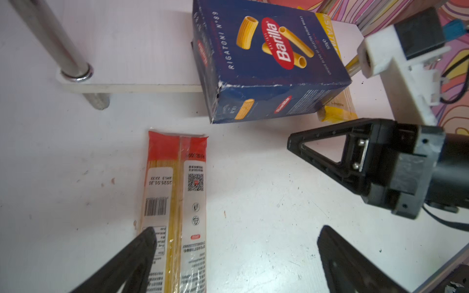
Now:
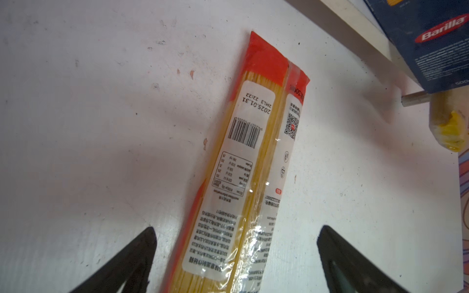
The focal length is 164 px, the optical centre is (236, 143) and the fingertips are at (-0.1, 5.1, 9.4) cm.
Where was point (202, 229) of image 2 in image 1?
out of view
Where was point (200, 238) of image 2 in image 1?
out of view
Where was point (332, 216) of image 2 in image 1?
[275, 228]
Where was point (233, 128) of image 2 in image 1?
[146, 207]
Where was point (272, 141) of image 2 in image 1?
[178, 202]
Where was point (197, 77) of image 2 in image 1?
[118, 181]
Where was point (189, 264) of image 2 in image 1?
out of view
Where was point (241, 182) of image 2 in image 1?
[160, 244]
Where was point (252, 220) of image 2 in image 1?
[175, 270]
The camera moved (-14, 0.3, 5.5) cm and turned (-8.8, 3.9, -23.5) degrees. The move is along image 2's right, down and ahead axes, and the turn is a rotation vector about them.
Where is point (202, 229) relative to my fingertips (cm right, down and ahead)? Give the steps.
Same point in image 1: out of view, so can't triangulate
Depth by eye ≈ 13.4 cm
Right of the camera ≈ -2.8 cm
Down from the camera ≈ 6.6 cm
From the fingertips = (right, down, depth) − fingertips = (-2.8, 6.6, 13.4) − (-0.1, 5.1, 9.4) = (-2.7, 1.5, 4.0) cm
Would the fingertips close on that exact spot? no
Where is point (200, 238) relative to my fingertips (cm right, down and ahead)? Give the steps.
Same point in image 1: out of view, so can't triangulate
Depth by eye ≈ 13.3 cm
Right of the camera ≈ -2.9 cm
Down from the camera ≈ 7.2 cm
From the fingertips = (right, down, depth) − fingertips = (-2.9, 7.2, 13.3) − (-0.1, 5.1, 9.4) = (-2.8, 2.1, 3.9) cm
Would the fingertips close on that exact spot? no
